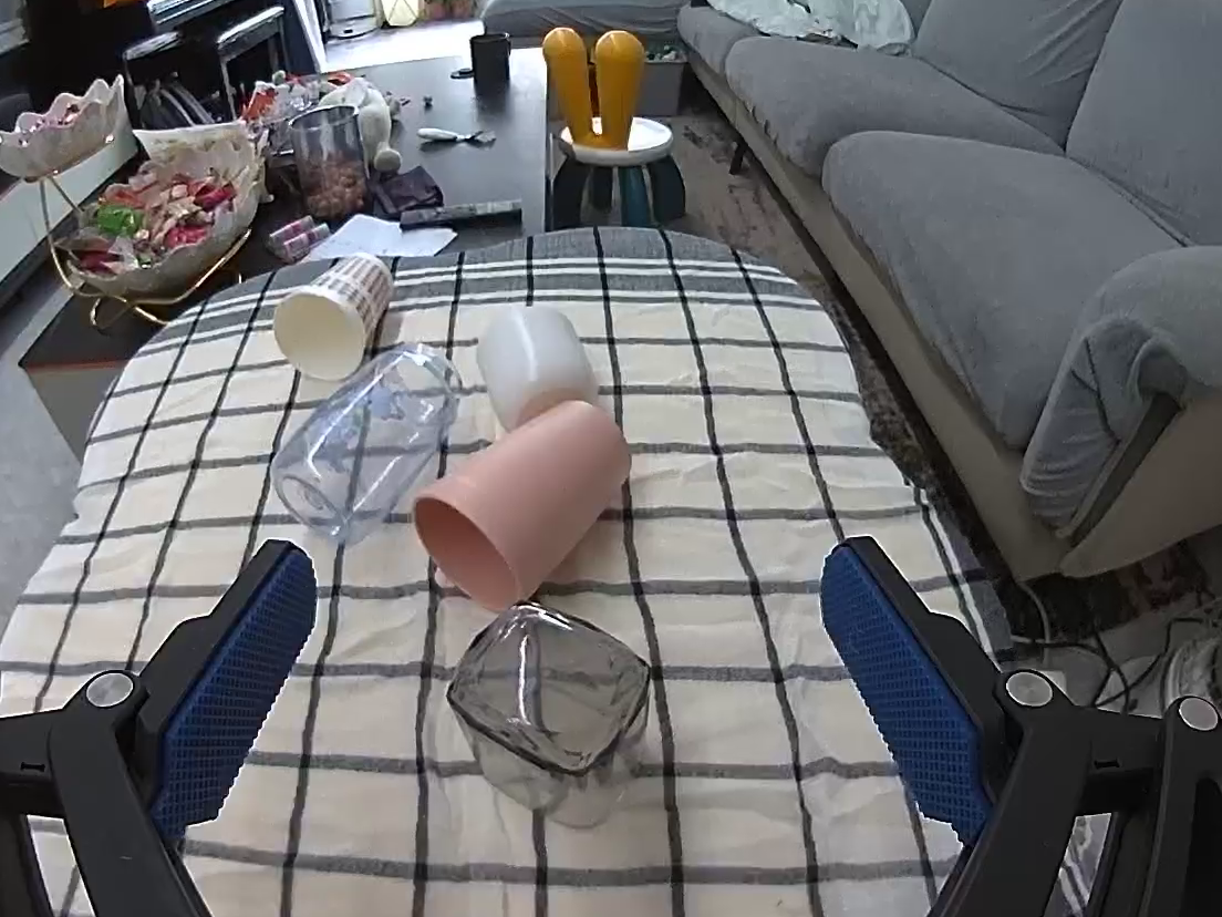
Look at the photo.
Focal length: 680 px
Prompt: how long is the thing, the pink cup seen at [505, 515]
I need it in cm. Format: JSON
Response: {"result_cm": 11.9}

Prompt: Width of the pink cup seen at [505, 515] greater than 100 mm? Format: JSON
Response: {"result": false}

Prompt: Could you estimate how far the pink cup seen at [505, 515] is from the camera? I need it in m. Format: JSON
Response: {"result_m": 0.303}

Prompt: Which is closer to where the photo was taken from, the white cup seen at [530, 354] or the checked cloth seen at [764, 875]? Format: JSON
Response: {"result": "checked cloth"}

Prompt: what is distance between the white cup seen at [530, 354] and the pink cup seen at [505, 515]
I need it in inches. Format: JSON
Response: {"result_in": 4.9}

